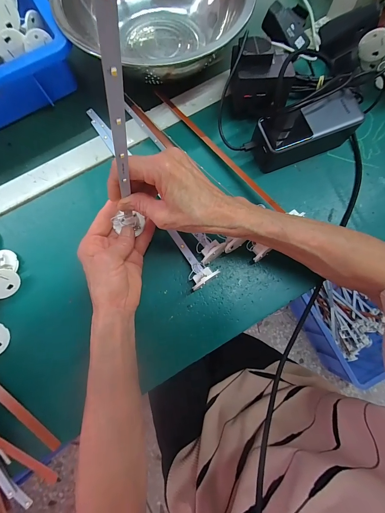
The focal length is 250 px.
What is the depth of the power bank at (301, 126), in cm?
32.6
